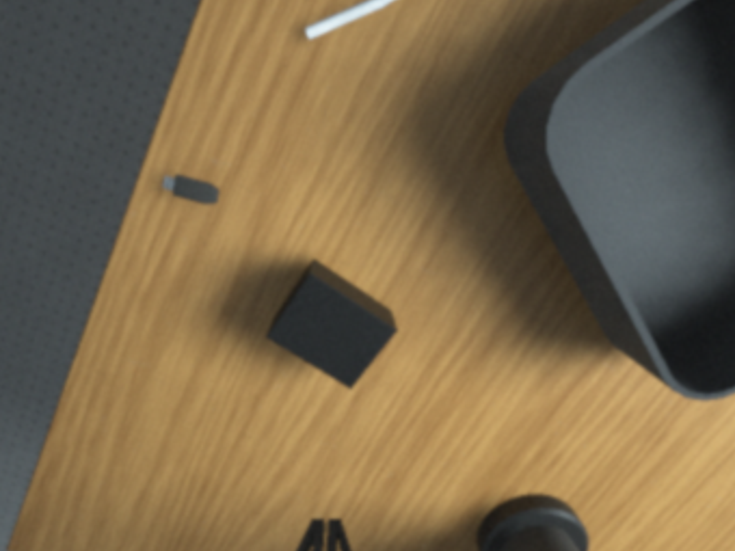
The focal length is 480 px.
From where the picture was taken, the bin at (727,160) is about 0.326 m away.
From where the picture was taken, the box at (331,325) is about 0.299 m away.
From where the picture was taken, the plug at (191,189) is about 0.307 m away.
From where the picture was taken, the point at (729,357) is about 0.319 m away.
From where the picture was taken, the point at (526,135) is about 0.279 m away.
